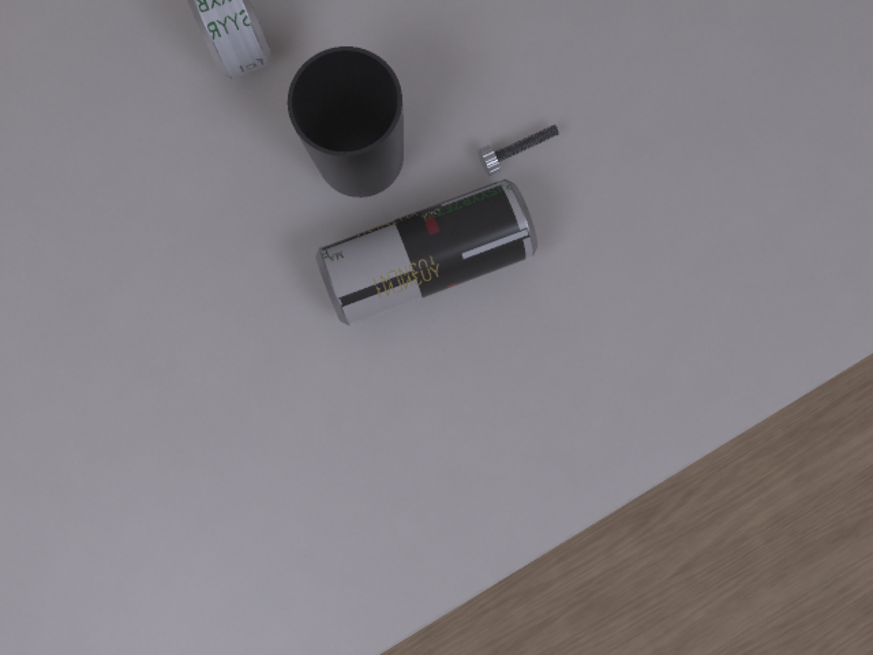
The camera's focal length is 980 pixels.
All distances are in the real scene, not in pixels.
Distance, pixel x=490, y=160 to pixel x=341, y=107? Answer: 10.4 cm
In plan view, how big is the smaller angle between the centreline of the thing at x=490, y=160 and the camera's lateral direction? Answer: 25°
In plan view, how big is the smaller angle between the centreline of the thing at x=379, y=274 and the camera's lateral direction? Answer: 21°
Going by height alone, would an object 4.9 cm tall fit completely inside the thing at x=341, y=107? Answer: yep
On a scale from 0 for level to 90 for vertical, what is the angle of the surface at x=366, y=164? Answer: 88°
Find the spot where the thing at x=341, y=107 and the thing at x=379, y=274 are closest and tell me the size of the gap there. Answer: 2.7 cm
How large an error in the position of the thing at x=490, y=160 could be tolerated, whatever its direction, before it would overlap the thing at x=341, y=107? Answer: 4.9 cm
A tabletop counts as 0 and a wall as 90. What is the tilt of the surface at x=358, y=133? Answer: 0°
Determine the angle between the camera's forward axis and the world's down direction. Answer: 9°
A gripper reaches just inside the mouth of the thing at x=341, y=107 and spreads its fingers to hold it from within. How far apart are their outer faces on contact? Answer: 6.1 cm
